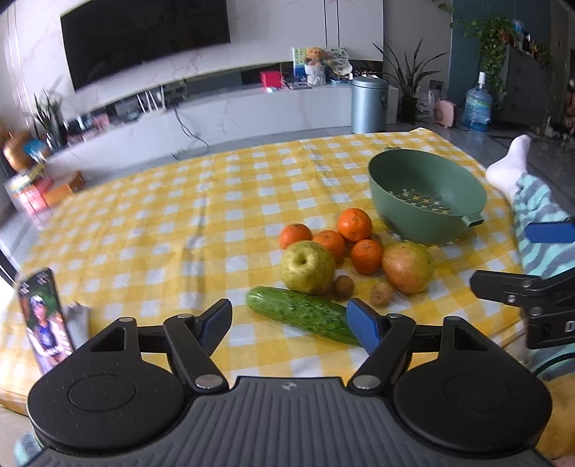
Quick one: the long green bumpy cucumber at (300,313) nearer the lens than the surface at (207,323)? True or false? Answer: false
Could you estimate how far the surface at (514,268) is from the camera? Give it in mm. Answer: It's 314 mm away.
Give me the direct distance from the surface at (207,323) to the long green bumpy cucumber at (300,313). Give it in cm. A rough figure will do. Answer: They're about 18 cm apart.
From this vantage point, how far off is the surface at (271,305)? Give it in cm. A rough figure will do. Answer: It's 29 cm away.
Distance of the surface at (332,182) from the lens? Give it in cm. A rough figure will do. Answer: About 51 cm.
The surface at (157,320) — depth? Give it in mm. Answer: The depth is 302 mm.
